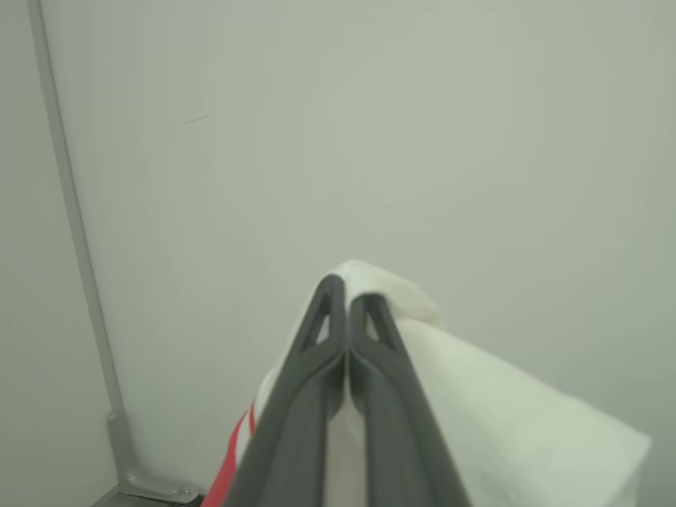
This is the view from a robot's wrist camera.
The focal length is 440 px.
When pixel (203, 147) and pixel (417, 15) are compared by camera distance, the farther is pixel (203, 147).
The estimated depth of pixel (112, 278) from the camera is 94.1 centimeters.
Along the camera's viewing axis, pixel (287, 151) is 75.1 centimeters out.
